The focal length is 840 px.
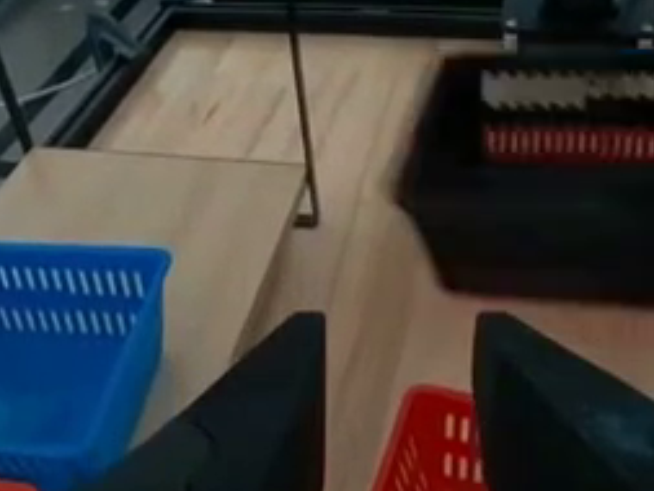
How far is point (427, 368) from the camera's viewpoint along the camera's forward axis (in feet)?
1.551

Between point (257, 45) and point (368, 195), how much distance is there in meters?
0.248

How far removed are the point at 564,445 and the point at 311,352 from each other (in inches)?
1.15

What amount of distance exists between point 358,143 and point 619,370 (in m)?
0.266

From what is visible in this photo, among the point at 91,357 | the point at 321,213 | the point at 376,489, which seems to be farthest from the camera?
the point at 321,213

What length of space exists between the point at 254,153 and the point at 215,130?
0.049m

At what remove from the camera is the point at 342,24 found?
2.510 feet

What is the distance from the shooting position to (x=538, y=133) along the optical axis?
525 millimetres

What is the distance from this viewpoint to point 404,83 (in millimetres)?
695

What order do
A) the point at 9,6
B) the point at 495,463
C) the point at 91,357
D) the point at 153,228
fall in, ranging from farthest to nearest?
1. the point at 9,6
2. the point at 153,228
3. the point at 91,357
4. the point at 495,463

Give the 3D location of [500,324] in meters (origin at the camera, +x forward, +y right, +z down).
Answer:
(0.101, 0.021, 0.009)

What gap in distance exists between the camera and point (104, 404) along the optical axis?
0.340 metres

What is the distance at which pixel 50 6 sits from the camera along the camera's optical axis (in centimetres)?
287.3

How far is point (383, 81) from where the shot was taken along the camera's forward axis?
0.701 metres

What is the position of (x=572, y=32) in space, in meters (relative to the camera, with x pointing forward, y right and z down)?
(0.698, 0.208, -0.181)

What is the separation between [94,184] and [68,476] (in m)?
0.253

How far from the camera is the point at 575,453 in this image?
73mm

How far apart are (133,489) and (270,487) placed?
10 mm

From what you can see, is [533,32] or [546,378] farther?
[533,32]

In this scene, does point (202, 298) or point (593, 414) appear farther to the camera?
point (202, 298)

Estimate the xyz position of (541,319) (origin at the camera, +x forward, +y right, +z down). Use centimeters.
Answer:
(49.3, 12.6, 4.3)

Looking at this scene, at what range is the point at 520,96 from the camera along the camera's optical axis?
1.729ft

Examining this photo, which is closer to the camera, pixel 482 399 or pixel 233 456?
pixel 233 456
